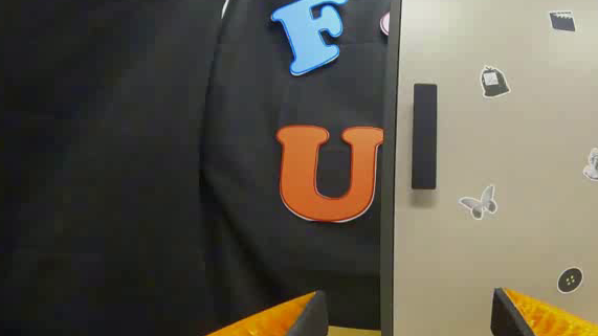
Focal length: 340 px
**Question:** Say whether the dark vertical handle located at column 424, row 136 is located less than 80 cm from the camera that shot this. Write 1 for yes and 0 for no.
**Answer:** 1

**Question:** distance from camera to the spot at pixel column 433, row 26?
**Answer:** around 41.3 cm

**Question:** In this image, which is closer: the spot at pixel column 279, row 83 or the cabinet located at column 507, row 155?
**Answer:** the cabinet located at column 507, row 155

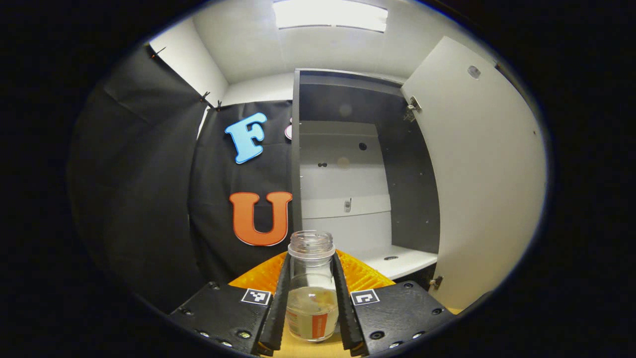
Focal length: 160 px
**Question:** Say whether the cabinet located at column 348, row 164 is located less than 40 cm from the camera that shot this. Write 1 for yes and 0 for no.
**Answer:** 0

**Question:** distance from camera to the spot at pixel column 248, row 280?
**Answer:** around 7.7 cm

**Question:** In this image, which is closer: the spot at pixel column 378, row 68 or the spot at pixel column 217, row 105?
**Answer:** the spot at pixel column 217, row 105

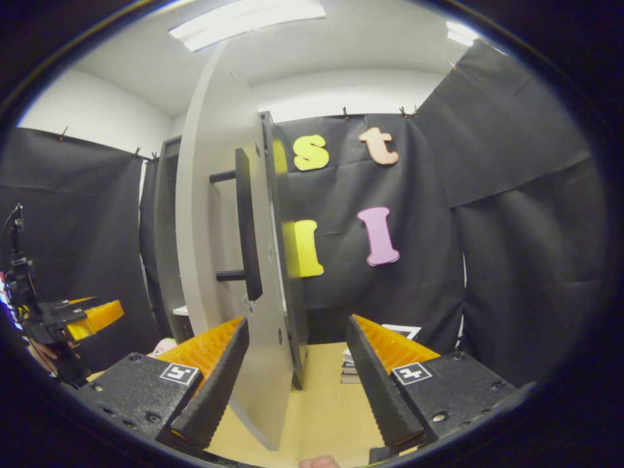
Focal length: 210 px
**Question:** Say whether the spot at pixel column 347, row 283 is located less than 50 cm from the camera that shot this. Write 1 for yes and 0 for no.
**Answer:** 0

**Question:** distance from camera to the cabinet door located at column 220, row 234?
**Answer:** around 17.8 cm

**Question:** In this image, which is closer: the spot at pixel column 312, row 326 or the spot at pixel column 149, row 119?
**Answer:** the spot at pixel column 312, row 326

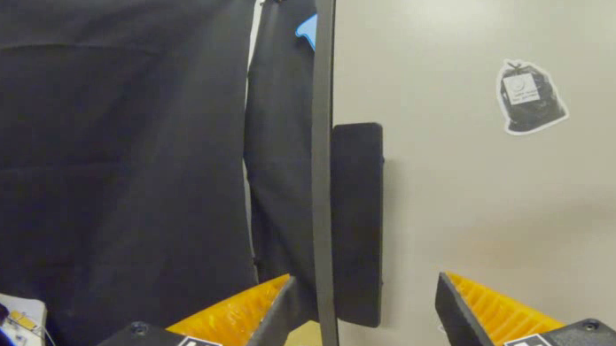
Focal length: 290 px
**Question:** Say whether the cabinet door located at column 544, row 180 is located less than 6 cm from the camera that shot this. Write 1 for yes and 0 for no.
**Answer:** 0

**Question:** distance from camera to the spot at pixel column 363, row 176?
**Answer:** around 15.7 cm

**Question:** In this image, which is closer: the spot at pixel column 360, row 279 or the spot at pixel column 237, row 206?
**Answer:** the spot at pixel column 360, row 279

